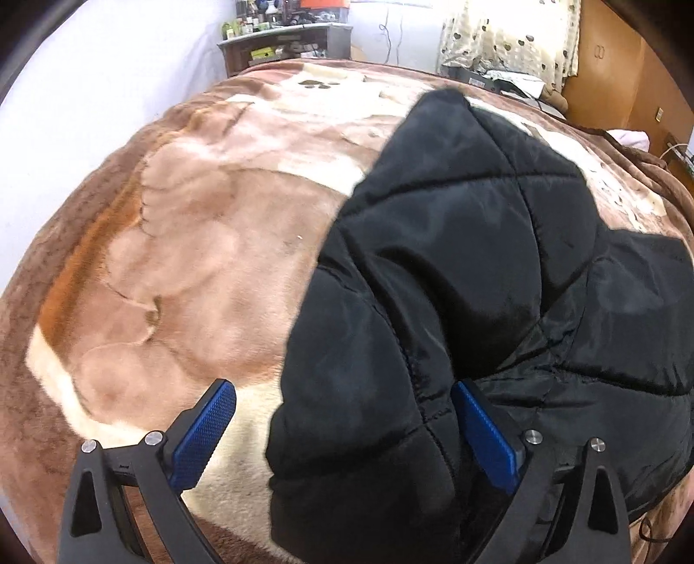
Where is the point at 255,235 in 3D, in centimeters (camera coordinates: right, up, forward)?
(-8.3, 6.4, 23.7)

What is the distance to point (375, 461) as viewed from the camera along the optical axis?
0.298 feet

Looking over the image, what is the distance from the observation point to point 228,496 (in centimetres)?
13.5

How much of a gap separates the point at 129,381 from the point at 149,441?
165 mm

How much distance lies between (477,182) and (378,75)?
84.0 centimetres

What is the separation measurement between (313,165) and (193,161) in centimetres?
16.3

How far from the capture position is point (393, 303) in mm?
109

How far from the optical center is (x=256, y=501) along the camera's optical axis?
0.135 metres

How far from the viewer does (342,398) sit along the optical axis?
9.6 centimetres

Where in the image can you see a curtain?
(506,38)

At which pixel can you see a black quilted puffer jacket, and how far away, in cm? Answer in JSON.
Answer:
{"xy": [456, 269], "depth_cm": 11.5}

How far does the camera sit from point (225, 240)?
0.233 metres

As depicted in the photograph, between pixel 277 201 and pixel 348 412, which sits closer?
pixel 348 412

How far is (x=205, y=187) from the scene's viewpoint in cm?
25.3

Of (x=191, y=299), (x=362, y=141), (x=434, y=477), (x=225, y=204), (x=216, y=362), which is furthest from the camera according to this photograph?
(x=362, y=141)

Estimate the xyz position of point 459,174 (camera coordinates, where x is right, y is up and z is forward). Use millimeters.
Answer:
(64, 71, 124)

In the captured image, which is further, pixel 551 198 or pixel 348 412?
pixel 551 198

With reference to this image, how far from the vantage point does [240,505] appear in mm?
133

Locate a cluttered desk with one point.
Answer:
[282,41]

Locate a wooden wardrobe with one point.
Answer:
(607, 64)

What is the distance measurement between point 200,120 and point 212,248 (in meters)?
0.324
